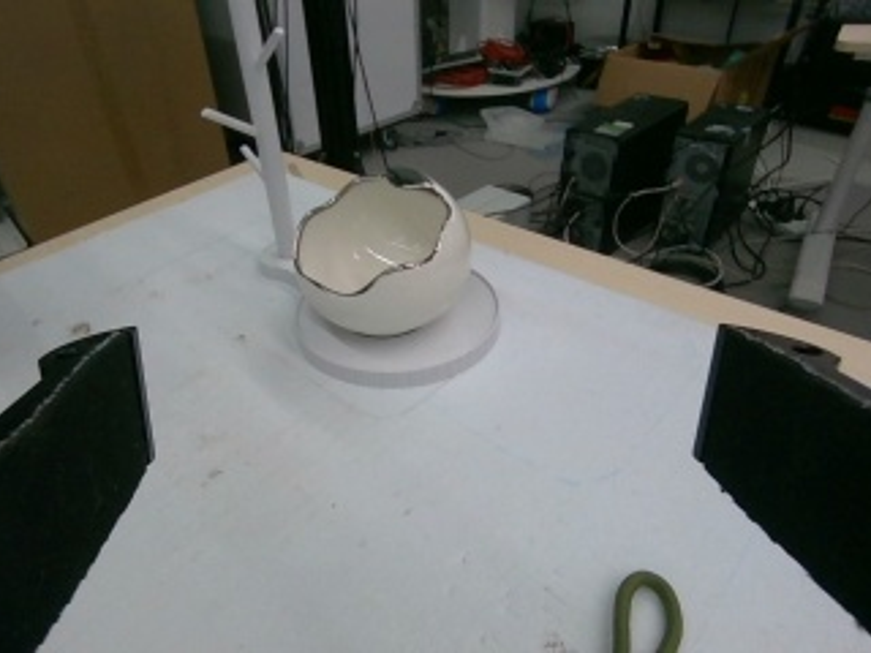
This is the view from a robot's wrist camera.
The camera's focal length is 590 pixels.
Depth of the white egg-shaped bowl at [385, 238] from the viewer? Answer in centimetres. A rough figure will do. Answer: 49 centimetres
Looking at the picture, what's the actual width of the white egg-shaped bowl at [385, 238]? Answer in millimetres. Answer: 130 millimetres
